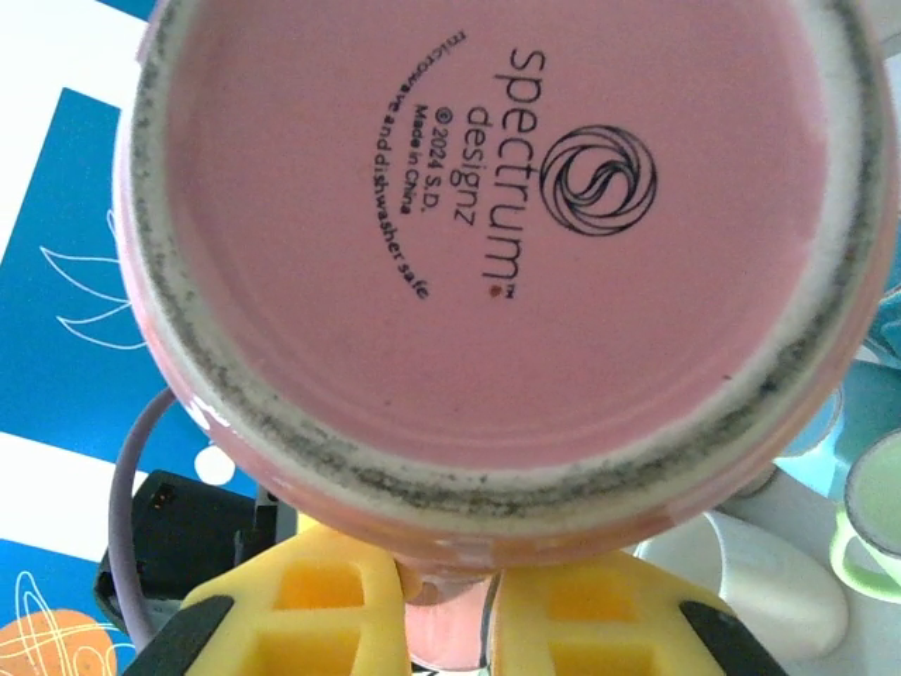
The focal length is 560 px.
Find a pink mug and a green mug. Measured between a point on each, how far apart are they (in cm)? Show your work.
Pink mug: at (501, 275), depth ≈ 5.8 cm
Green mug: at (870, 513), depth ≈ 22.5 cm
Difference across the image ≈ 18.5 cm
Depth difference = 22.5 - 5.8 = 16.7 cm
Straight-line distance = √(difference across the image² + depth difference²) = √(18.5² + 16.7²) = 24.9 cm
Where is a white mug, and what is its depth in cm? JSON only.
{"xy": [780, 592], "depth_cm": 30.2}
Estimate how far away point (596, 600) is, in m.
0.064
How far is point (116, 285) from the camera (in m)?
0.658
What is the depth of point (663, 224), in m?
0.058
